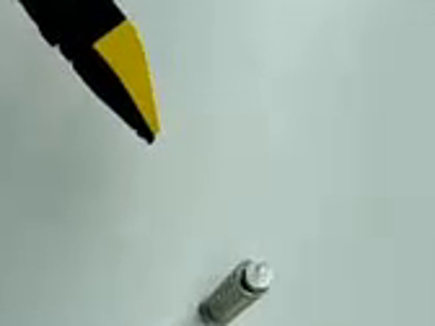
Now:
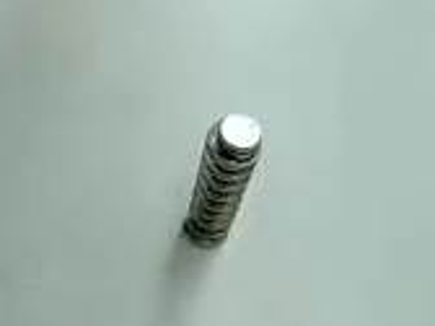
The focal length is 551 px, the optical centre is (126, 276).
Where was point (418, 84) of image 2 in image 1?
[404, 214]
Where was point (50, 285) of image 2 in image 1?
out of view
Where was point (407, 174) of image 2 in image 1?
[375, 294]
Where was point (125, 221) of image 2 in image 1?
[153, 301]
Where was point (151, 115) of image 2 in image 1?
[186, 214]
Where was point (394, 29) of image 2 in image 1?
[397, 159]
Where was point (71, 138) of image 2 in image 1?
[121, 223]
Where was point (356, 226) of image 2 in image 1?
out of view
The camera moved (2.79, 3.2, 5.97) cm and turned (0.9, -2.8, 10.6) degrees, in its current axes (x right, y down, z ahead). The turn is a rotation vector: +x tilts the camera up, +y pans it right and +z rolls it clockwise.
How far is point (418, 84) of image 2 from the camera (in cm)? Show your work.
In image 1: (404, 214)
Lens distortion: too large to triangulate
Depth by eye: about 23.7 cm
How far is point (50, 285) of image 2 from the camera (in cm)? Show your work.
In image 1: out of view, so can't triangulate
Depth by eye: about 18.6 cm
